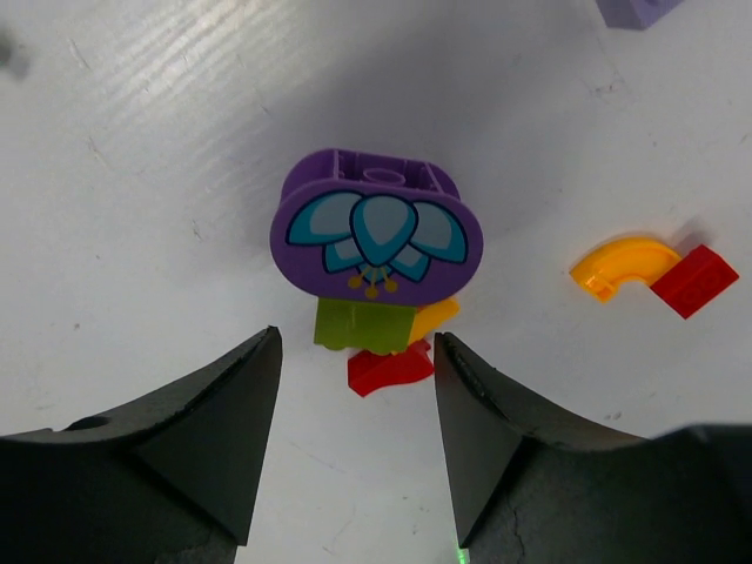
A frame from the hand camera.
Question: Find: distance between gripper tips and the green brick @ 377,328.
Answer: around 0.4 inches

